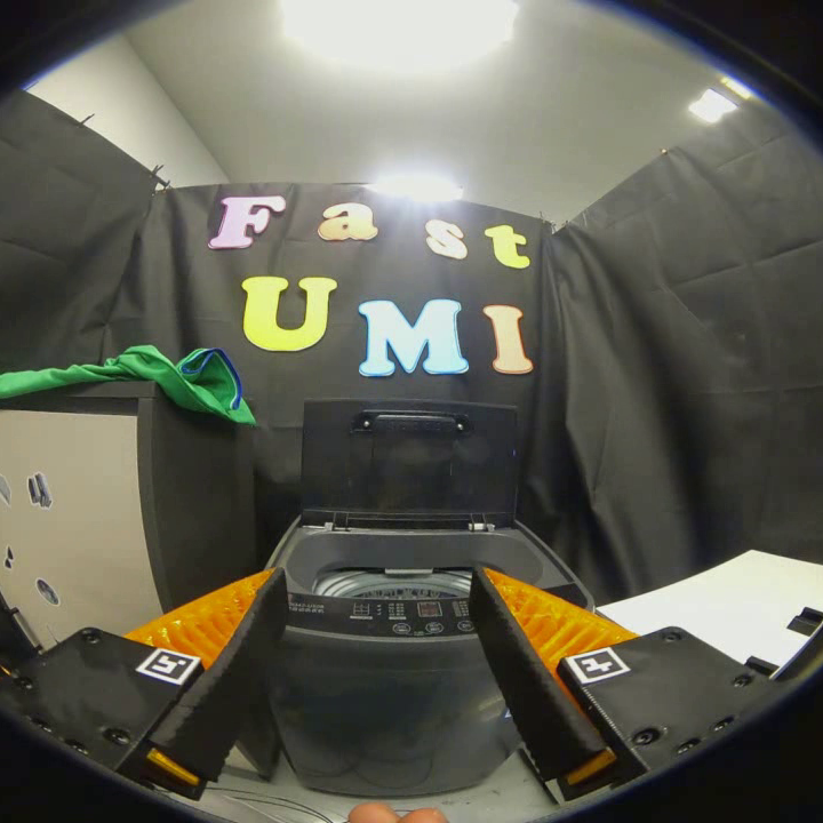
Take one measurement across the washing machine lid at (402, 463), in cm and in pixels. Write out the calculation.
Real span ≈ 34.1 cm
Endpoints: (302, 462), (518, 466)
Span in the image = √((518 - 302)² + (466 - 462)²) = 216 px
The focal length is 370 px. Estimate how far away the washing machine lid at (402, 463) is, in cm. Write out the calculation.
Depth = focal length × real span / span in the image = 370 × 34.1 / 216 = 58.4 cm
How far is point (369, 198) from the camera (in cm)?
124.3
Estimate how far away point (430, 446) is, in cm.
56.9
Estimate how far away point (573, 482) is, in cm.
108.9
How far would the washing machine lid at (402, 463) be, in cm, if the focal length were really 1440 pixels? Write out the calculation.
Depth = focal length × real span / span in the image = 1440 × 34.1 / 216 = 227.3 cm
